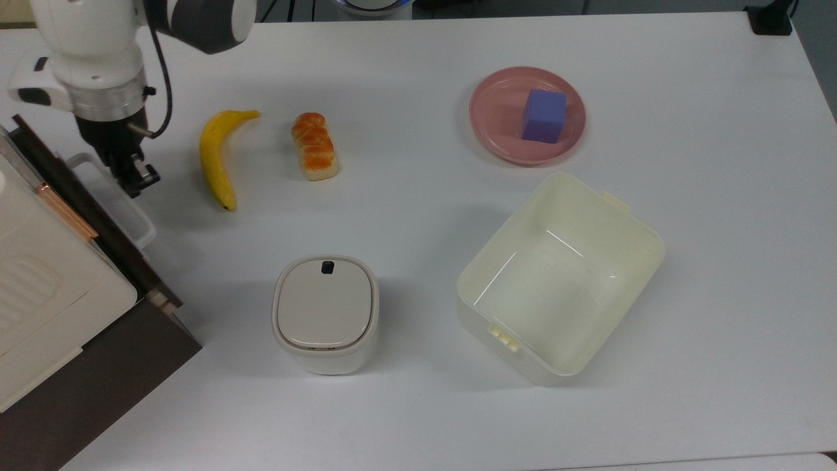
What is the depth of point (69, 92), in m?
0.59
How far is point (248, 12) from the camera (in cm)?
60.9
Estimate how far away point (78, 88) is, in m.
0.58
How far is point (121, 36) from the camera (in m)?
0.56
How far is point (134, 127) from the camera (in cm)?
66.0
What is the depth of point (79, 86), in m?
0.58
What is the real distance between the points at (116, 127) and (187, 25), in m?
0.15
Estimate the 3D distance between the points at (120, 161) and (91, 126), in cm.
7.9
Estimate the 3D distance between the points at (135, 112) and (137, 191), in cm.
16.0
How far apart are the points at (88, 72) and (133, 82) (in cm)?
4.5
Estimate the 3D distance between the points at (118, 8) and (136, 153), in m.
0.20
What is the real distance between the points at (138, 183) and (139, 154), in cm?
3.5
